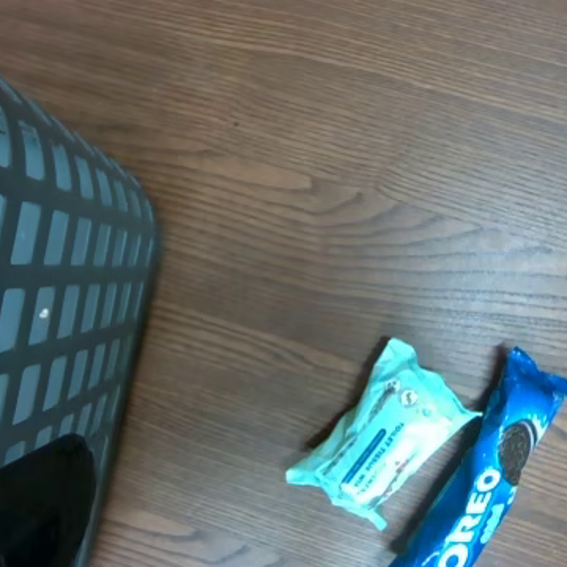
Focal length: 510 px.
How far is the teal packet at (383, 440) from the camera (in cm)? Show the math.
Actual size ~ 11.6 cm
Opposite edges: (334, 504), (436, 374)
Size in pixels = sqrt((436 - 334)**2 + (504 - 374)**2) = 165 px
Depth = focal length * actual size / size in pixels = 510 * 11.6 / 165 = 35.9 cm
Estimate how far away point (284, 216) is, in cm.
39.2
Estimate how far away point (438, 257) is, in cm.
38.8
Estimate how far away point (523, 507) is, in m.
0.389
